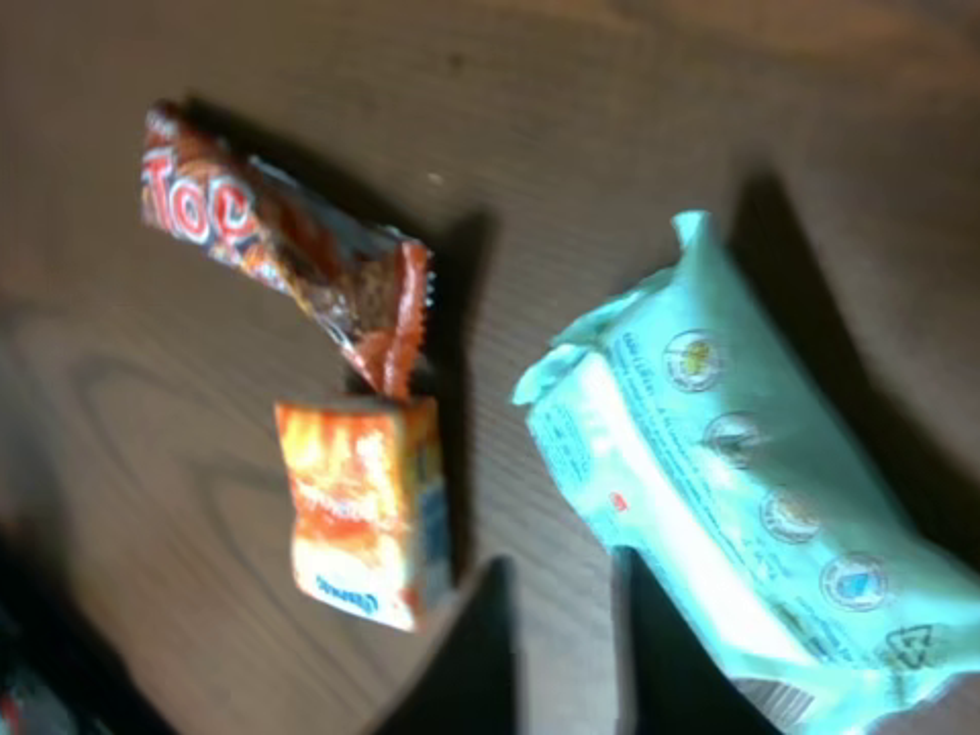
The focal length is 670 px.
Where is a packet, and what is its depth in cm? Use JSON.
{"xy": [360, 448], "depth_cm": 20.5}
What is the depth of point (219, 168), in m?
0.23
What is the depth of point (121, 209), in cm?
30.8
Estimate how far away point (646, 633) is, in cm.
6.8
